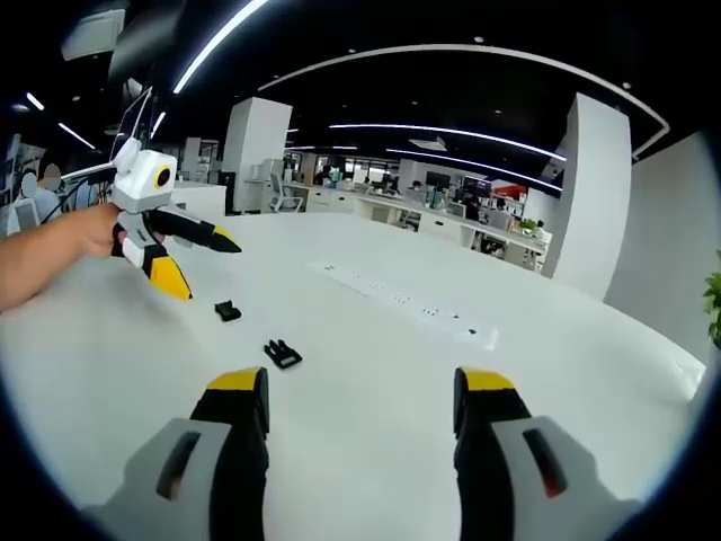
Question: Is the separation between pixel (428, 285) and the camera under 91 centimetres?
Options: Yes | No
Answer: Yes

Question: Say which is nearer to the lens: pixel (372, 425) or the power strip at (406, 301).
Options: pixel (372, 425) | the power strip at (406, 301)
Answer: pixel (372, 425)

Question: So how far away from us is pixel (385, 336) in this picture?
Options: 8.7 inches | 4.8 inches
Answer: 8.7 inches

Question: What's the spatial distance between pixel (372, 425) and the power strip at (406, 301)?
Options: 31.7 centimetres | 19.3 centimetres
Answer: 19.3 centimetres

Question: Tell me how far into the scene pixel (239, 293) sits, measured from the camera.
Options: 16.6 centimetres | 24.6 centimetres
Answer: 24.6 centimetres

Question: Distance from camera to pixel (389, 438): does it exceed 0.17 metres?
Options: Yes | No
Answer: No

